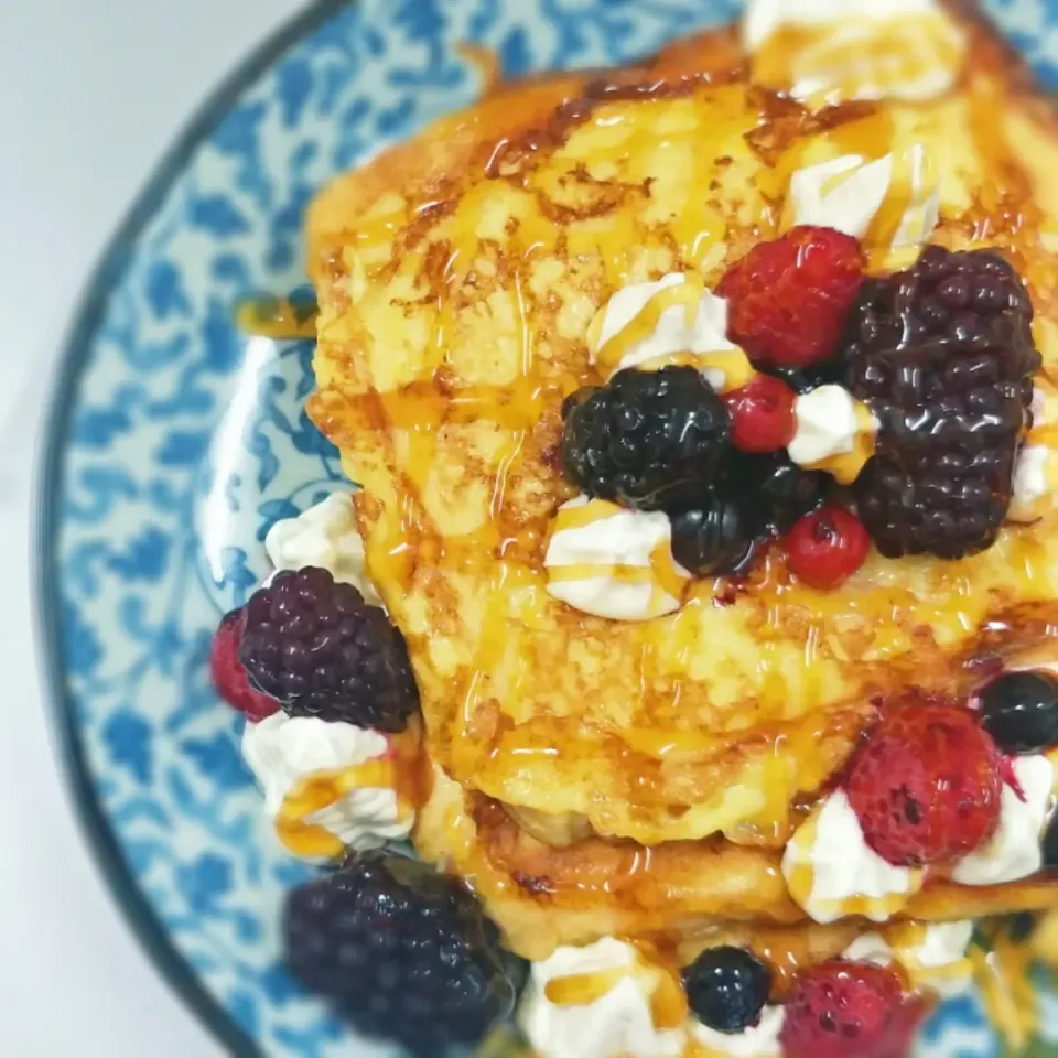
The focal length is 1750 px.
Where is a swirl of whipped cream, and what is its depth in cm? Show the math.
Location: (322, 786)
Endpoints: (247, 724), (388, 841)
Size in the image = √((388 − 247)² + (841 − 724)²) = 183 px
Actual size ≈ 2.1 cm
Depth = focal length × actual size ÷ size in the image = 1750 × 2.1 ÷ 183 = 20.1 cm
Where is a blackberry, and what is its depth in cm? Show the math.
Location: (942, 400)
Endpoints: (931, 552), (951, 252)
Size in the image = √((951 − 931)² + (552 − 252)²) = 301 px
Actual size ≈ 2.9 cm
Depth = focal length × actual size ÷ size in the image = 1750 × 2.9 ÷ 301 = 16.9 cm
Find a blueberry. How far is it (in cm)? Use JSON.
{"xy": [727, 988], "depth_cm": 19.1}
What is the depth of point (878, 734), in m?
0.183
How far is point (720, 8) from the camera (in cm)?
20.1
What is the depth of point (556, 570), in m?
0.183
